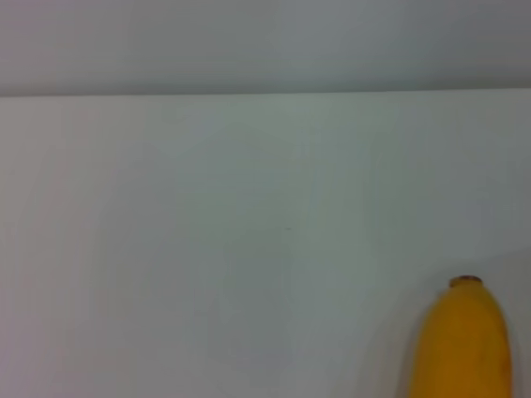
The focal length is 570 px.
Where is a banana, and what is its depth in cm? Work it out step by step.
Pixel: (463, 364)
Opposite edges: (415, 357), (509, 357)
Apparent span = 509 - 415 = 94 px
Real span: about 4.2 cm
Depth = focal length * real span / apparent span = 570 * 4.2 / 94 = 25.5 cm
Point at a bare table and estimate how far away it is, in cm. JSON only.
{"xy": [184, 270], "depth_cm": 31.2}
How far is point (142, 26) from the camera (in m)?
0.373
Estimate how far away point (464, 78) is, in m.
0.439
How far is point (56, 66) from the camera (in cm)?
39.5
